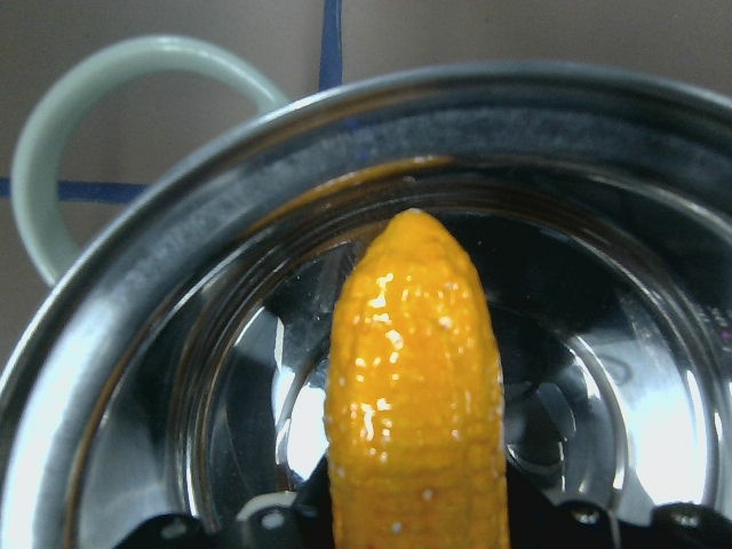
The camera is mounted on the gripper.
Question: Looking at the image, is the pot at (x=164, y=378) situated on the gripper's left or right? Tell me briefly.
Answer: Left, judging by the image.

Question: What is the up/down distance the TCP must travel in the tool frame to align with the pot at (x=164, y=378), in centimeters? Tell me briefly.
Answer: Offset is 2.4 cm up.

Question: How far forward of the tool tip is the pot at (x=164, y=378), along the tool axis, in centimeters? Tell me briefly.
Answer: About 1.1 cm.

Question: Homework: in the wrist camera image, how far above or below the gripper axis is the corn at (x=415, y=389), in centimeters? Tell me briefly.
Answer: Looks like 3.7 cm up.

